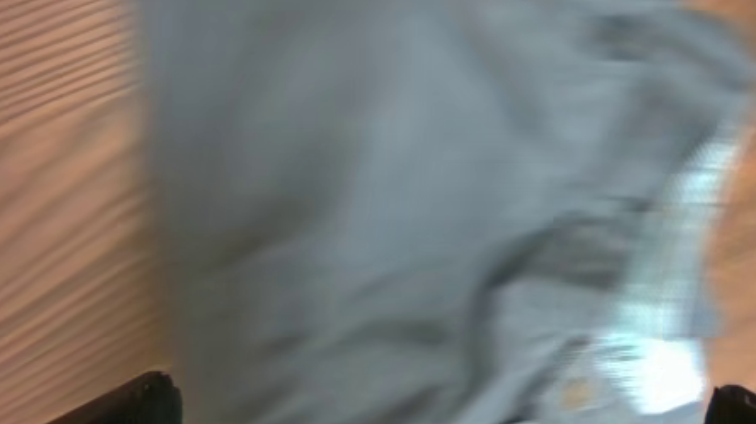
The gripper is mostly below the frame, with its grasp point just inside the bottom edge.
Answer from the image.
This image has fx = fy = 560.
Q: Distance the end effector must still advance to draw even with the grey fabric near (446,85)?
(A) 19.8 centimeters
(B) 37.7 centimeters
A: A
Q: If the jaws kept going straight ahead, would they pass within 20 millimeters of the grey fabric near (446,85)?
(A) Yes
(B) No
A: A
